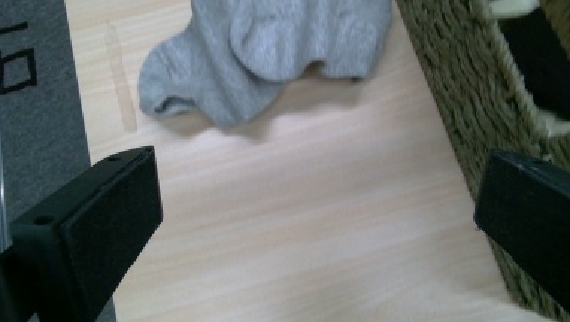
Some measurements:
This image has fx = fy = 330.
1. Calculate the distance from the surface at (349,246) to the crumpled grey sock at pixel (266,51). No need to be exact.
The distance of the surface at (349,246) from the crumpled grey sock at pixel (266,51) is about 5 inches.
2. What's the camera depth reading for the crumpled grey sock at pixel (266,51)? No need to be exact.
The range from the camera to the crumpled grey sock at pixel (266,51) is 8 inches.
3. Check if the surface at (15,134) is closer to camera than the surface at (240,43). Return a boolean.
false
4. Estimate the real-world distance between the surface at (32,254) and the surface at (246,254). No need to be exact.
The straight-line distance between the surface at (32,254) and the surface at (246,254) is 6 inches.
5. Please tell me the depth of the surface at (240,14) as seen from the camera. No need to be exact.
In this image, the depth of the surface at (240,14) is roughly 8 inches.
